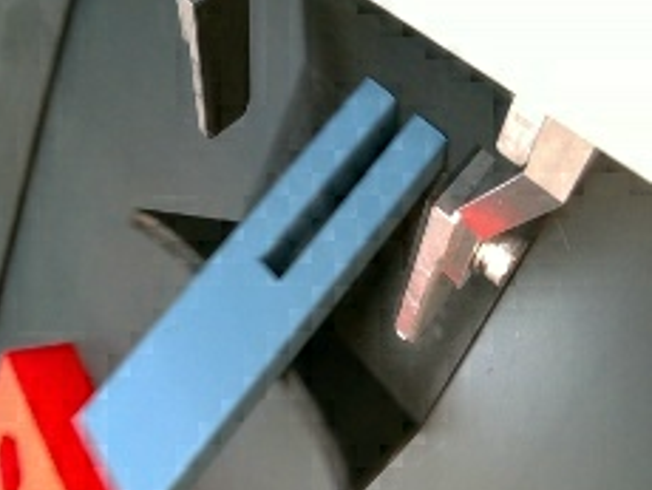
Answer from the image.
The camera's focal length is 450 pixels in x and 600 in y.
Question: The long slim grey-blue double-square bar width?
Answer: 4.2 centimetres.

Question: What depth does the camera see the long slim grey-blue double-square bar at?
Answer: 15.0 centimetres.

